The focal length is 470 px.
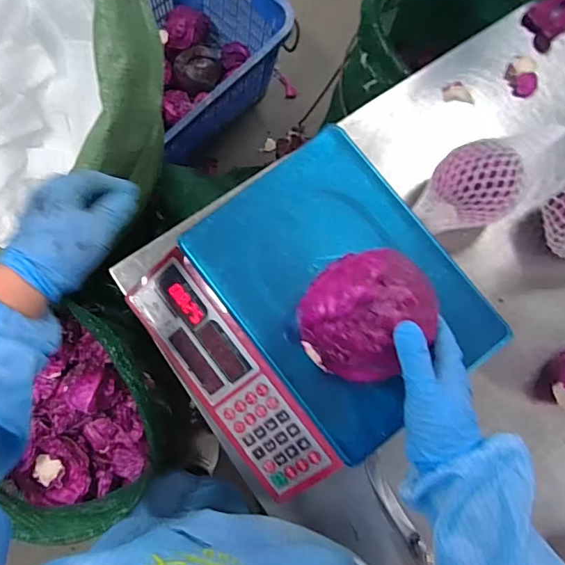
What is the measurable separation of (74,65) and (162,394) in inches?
20.82

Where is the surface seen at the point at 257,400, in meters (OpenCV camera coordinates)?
(-0.031, 0.131, 0.510)

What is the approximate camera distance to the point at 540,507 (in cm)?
60.1

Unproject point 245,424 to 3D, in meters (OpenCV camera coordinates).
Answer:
(-0.045, 0.160, 0.515)

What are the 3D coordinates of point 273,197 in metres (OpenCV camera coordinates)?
(-0.013, -0.090, 0.506)

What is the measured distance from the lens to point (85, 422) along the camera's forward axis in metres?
0.73

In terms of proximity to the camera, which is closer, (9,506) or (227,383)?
(227,383)

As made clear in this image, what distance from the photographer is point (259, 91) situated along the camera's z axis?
139.9 cm

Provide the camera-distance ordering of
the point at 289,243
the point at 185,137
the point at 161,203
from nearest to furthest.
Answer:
the point at 289,243 < the point at 161,203 < the point at 185,137

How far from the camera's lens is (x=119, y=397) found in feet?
2.46

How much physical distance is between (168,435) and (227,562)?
60.6cm

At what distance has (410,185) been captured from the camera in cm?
63.3

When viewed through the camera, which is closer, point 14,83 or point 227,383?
point 227,383

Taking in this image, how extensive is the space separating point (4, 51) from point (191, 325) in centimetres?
47.2

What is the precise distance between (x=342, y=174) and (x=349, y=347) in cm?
21.5

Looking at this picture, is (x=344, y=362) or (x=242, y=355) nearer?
(x=344, y=362)

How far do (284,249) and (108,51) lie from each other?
293 mm

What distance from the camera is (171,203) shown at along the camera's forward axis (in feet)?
3.14

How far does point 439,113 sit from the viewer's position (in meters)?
0.67

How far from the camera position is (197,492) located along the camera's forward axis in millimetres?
780

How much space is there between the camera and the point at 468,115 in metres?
0.67

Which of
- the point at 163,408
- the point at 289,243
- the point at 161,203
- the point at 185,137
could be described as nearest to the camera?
the point at 289,243

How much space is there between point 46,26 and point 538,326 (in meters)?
0.75
